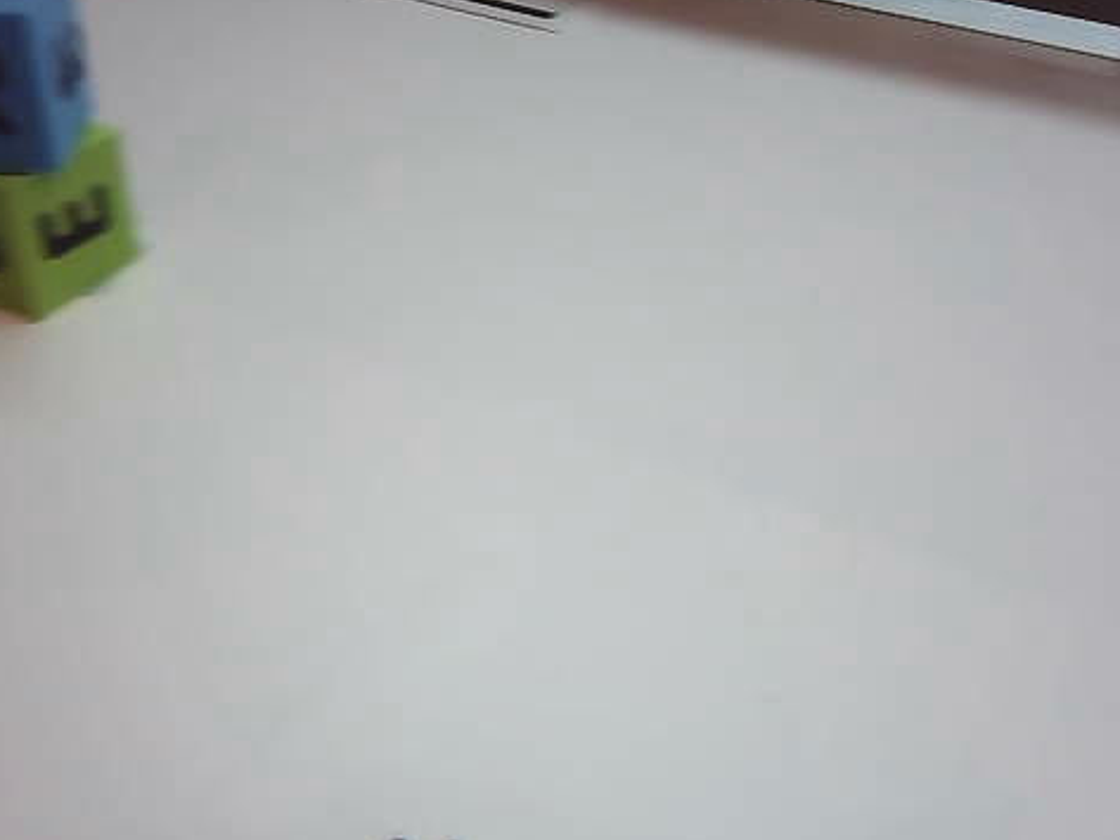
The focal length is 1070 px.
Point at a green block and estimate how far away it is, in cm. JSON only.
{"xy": [20, 244], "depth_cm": 34.6}
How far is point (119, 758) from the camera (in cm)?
23.6
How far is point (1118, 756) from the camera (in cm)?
25.3
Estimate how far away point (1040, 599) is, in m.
0.290
